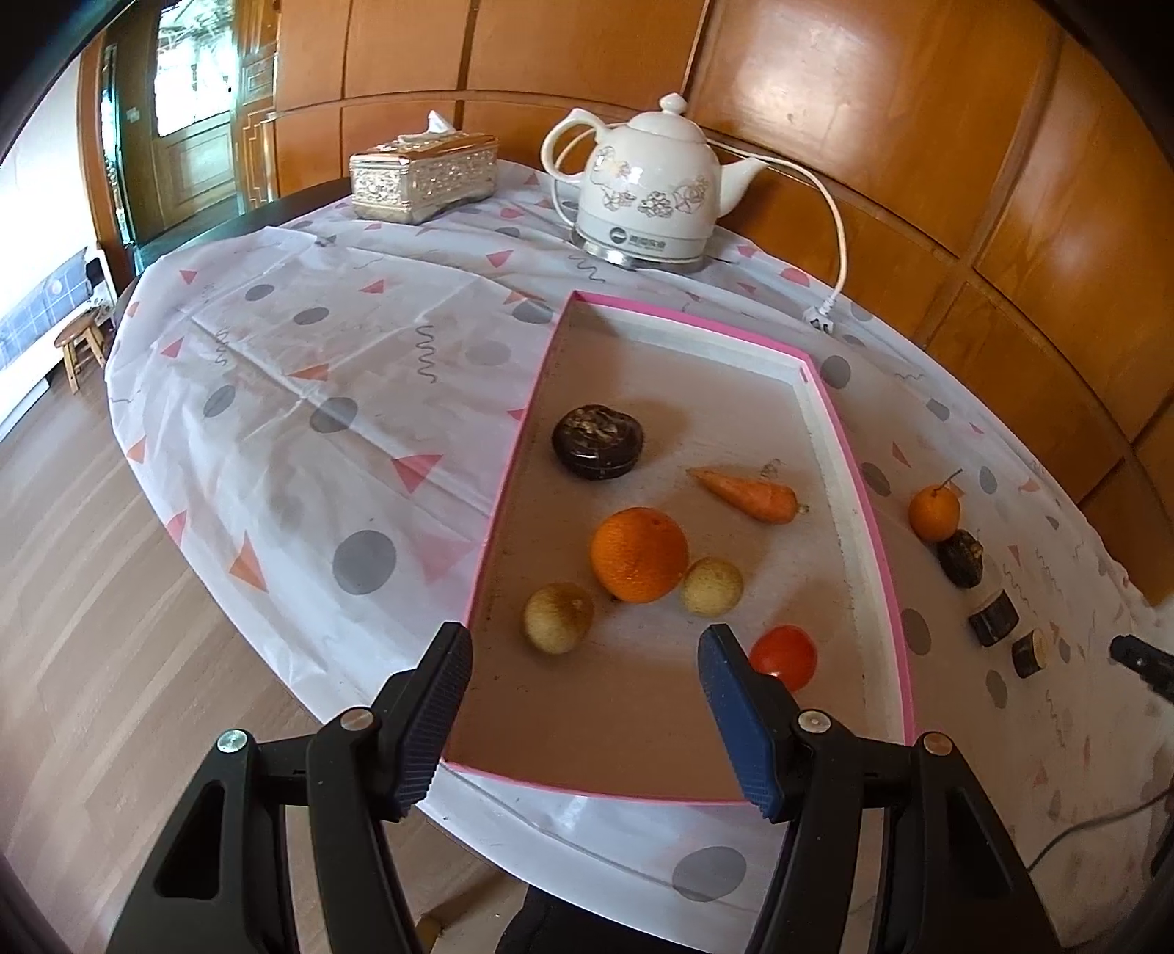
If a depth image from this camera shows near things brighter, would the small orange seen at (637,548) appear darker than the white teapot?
No.
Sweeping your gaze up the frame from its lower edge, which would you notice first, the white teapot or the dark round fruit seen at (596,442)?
The dark round fruit.
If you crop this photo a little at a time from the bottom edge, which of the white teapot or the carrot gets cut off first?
The carrot.
